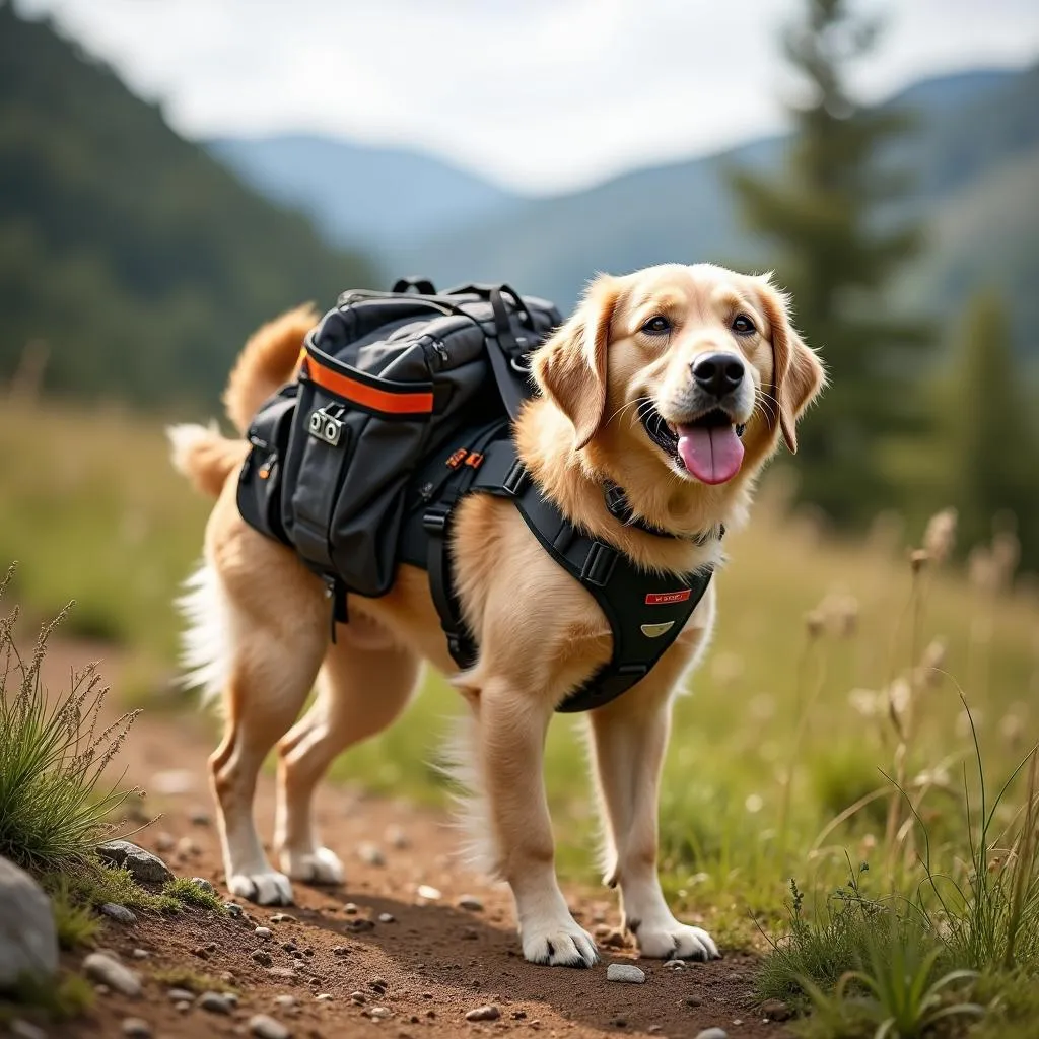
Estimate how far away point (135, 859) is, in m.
3.340
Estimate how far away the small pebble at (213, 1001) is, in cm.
260.5
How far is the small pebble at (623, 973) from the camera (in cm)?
331.6
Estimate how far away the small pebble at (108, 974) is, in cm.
252.1
